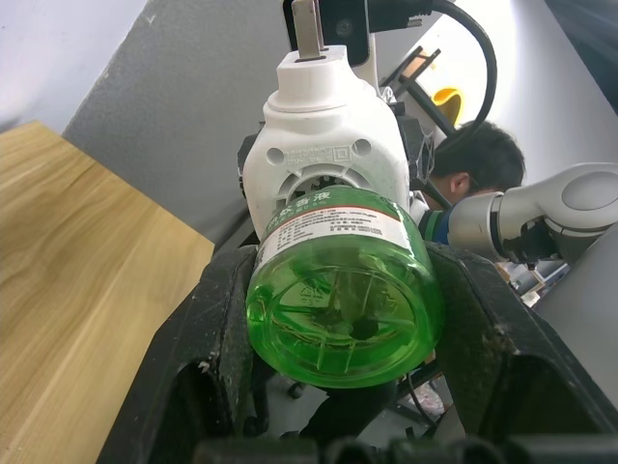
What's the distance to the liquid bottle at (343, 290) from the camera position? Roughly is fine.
0.08 m
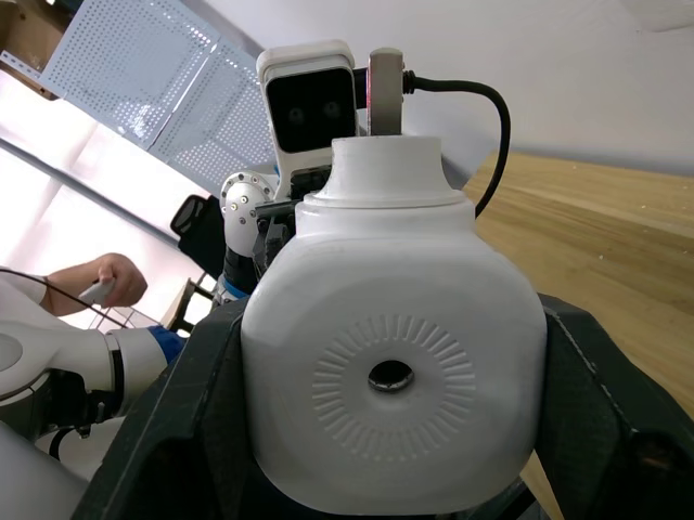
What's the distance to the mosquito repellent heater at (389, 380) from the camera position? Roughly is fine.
0.08 m
